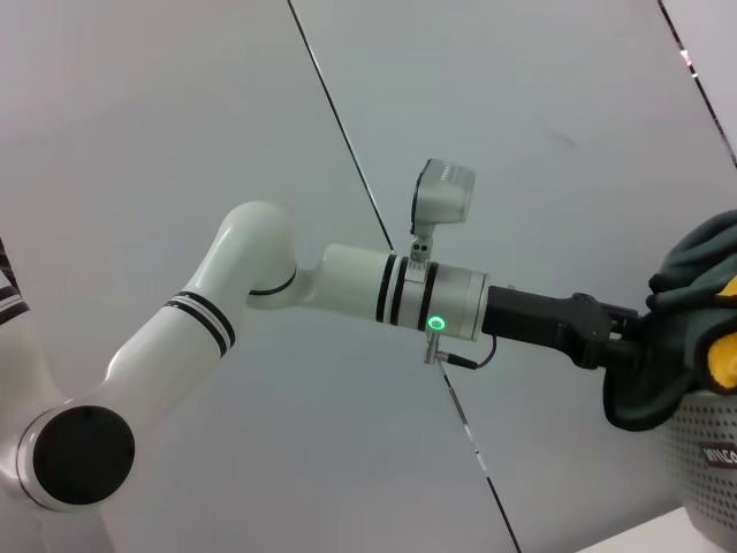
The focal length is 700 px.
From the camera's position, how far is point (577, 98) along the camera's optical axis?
0.783 meters

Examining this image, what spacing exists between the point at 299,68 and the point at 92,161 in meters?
0.247

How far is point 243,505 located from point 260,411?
0.325 feet

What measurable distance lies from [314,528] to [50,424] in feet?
1.305

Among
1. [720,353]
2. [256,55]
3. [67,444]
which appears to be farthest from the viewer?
[256,55]

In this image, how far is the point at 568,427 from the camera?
0.766 meters

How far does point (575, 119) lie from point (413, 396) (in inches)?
14.05

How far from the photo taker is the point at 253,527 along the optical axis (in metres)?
0.746

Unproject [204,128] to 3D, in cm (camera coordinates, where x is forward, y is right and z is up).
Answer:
(76.8, -18.8, 16.4)

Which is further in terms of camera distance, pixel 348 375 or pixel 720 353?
pixel 348 375

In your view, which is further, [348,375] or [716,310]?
[348,375]

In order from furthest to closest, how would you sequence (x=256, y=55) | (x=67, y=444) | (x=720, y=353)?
(x=256, y=55) → (x=720, y=353) → (x=67, y=444)

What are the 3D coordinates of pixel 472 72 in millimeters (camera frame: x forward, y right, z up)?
(780, 107, 230)

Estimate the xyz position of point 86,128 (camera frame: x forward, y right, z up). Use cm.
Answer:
(76.3, -31.3, 16.2)

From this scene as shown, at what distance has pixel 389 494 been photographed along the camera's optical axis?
754mm

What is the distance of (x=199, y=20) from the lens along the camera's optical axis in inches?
30.21

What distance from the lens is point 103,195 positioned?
2.495 ft

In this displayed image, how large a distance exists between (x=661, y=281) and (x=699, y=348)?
124 mm

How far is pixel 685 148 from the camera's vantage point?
0.785m

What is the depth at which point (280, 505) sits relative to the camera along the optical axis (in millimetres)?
748

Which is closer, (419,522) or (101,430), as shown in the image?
(101,430)

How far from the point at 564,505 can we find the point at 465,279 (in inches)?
13.54

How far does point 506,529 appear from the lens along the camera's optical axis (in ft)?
2.481
